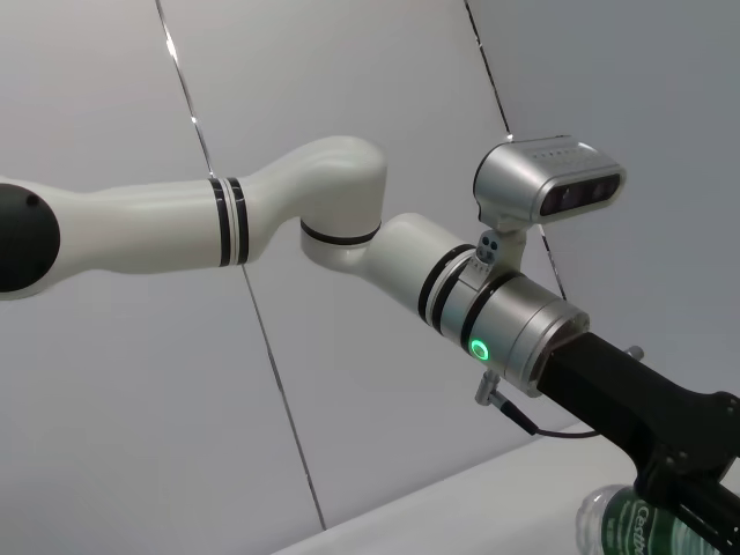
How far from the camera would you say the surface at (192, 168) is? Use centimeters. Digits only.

83.0

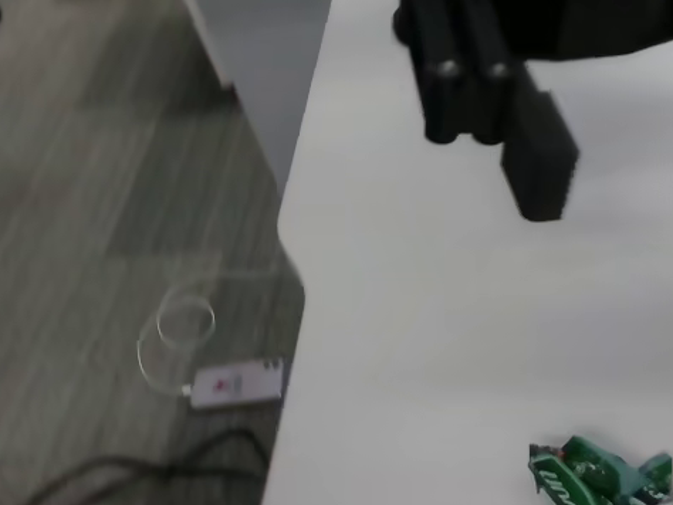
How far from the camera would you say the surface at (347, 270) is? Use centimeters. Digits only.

40.5

